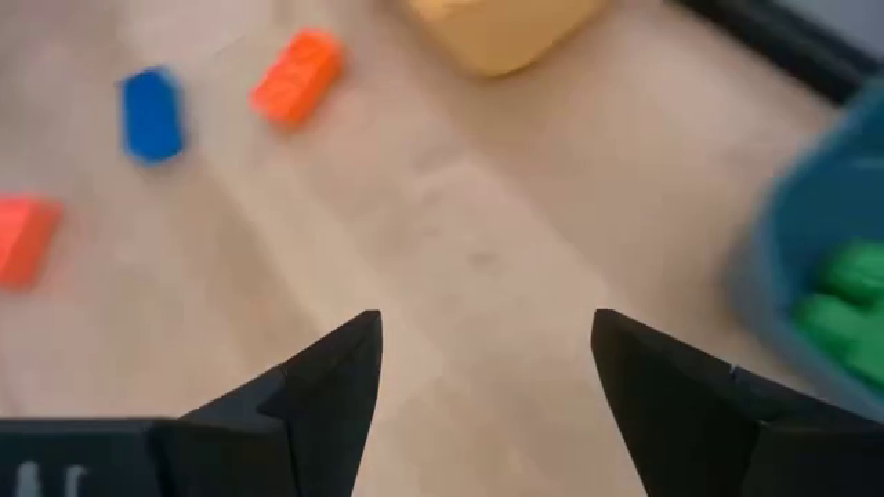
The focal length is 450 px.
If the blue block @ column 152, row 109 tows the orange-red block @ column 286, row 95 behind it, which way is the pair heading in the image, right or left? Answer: left
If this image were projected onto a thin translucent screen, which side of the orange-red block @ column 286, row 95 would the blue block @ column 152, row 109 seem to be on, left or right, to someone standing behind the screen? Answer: right
